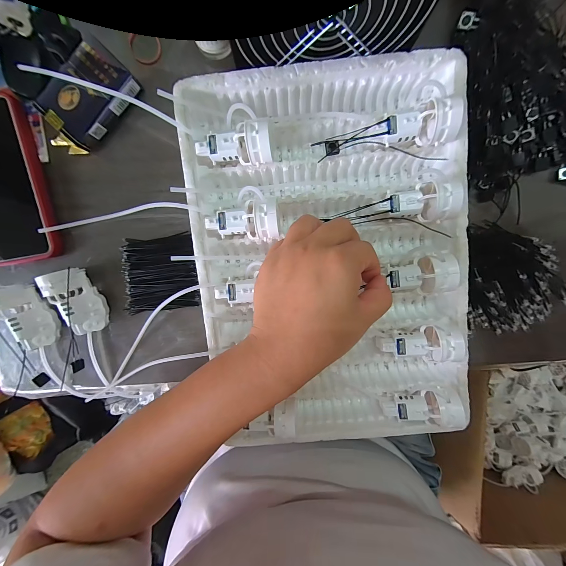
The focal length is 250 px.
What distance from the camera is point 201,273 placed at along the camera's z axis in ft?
0.757

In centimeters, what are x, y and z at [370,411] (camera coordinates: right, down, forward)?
(9.3, 13.7, 26.8)

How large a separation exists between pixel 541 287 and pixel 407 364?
0.160 metres

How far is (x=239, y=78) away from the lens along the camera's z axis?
0.211 m

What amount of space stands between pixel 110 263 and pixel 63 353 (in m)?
0.105

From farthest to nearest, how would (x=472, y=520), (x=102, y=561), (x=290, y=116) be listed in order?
(x=472, y=520) → (x=290, y=116) → (x=102, y=561)

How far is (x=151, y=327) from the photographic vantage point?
0.895 feet

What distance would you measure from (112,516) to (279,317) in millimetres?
182

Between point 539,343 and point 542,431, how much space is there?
31.7 cm

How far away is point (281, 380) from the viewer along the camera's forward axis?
0.164 meters

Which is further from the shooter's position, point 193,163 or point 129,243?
point 129,243

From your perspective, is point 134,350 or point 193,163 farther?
point 134,350

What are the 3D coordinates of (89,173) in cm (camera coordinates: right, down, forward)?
(-20.6, -11.7, 26.5)

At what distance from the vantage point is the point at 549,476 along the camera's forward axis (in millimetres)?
539

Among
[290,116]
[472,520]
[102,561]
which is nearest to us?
[102,561]

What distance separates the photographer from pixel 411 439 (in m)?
0.371

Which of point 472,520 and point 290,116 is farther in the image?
point 472,520

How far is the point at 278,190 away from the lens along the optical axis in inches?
10.09

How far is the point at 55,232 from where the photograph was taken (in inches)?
10.26

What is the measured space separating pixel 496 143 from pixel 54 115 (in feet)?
1.366

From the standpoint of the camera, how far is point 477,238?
259 millimetres

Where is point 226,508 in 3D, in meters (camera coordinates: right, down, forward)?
(-0.059, 0.234, 0.259)

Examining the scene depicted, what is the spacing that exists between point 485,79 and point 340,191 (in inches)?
6.44
